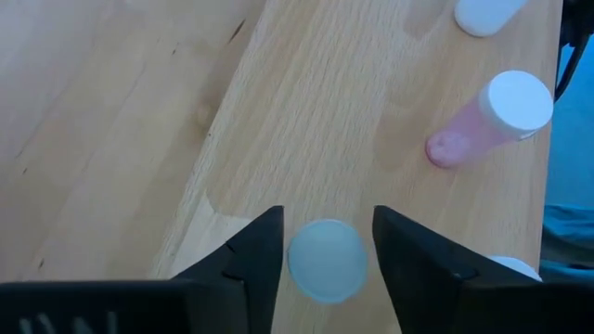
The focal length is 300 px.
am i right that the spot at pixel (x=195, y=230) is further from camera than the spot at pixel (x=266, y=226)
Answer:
yes
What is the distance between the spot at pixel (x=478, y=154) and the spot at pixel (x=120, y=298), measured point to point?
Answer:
The vector from the spot at pixel (x=478, y=154) to the spot at pixel (x=120, y=298) has a length of 15.9 cm.
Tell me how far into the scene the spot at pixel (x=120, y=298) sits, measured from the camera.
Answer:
In camera coordinates, the spot at pixel (x=120, y=298) has a depth of 3.4 cm.
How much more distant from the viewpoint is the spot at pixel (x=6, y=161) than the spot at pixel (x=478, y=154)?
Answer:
Along the optical axis, the spot at pixel (x=6, y=161) lies beyond the spot at pixel (x=478, y=154) by 6.0 cm.
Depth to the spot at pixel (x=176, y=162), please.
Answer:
The spot at pixel (x=176, y=162) has a depth from the camera of 21.5 cm.
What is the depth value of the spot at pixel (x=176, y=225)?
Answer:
The depth of the spot at pixel (x=176, y=225) is 15.9 cm.
